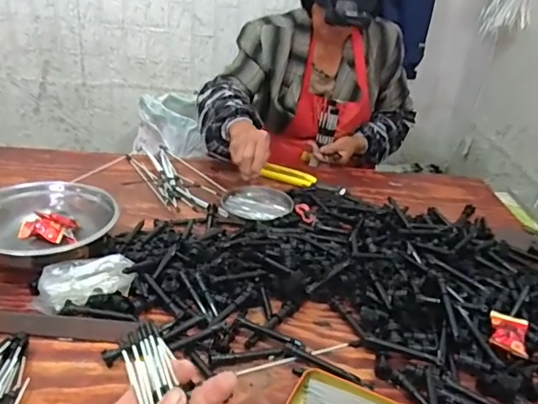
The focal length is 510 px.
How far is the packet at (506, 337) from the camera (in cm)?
64.6
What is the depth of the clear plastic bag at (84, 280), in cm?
67.8
